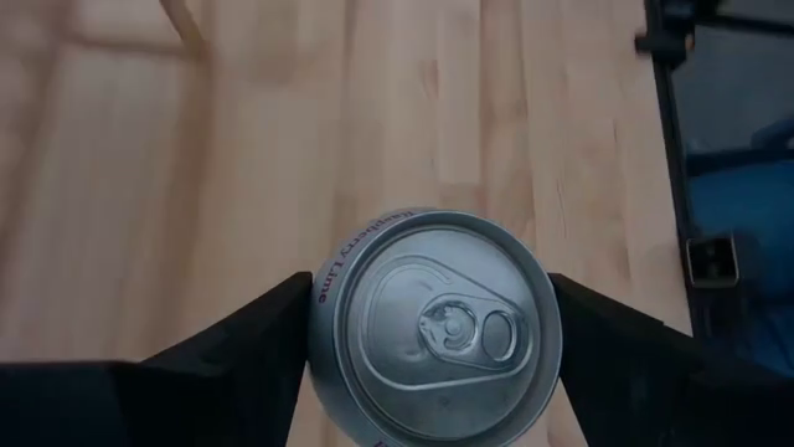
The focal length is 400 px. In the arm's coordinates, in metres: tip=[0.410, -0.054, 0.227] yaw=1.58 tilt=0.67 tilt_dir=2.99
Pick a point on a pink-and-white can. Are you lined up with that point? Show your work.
Pink-and-white can: pixel (432, 325)
Going straight down, the gripper lands at: (436, 297)
Gap right in the picture: about -0.005 m
Gap up in the picture: about -0.009 m
Picture right, in the arm's axes = (cos(yaw), sin(yaw)) = (cos(1.58), sin(1.58)) = (-0.009, 1.000)
Picture up, in the arm's axes = (-sin(yaw), cos(yaw)) = (-1.000, -0.009)
Move = gap right * picture right + gap up * picture up = -0.005 * (-0.009, 1.000) + (-0.009) * (-1.000, -0.009) = (0.009, -0.005) m
Goal = tip + move = (0.410, -0.054) + (0.009, -0.005) = (0.419, -0.059) m
Distance to move = sqrt(0.009^2 + (-0.005)^2) = 0.010 m
Lined up (within 0.02 m)? 0.010 < 0.02, so yes
